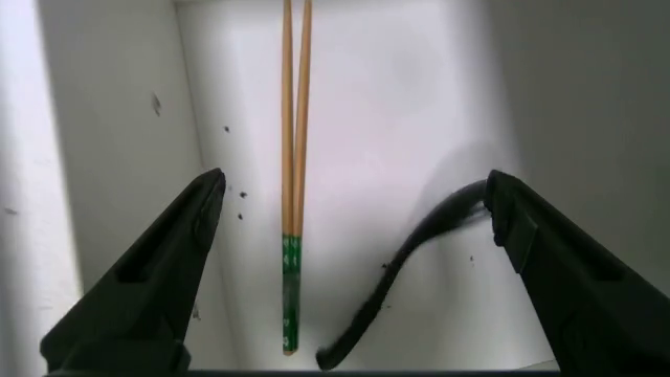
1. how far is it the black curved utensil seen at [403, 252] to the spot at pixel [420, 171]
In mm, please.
56 mm
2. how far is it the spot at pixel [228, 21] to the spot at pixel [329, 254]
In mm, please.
172 mm
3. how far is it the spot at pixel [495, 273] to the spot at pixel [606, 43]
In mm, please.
183 mm
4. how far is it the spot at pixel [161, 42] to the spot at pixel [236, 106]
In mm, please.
57 mm
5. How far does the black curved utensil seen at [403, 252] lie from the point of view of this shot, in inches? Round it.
9 in
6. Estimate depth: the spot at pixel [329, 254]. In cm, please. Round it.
23 cm
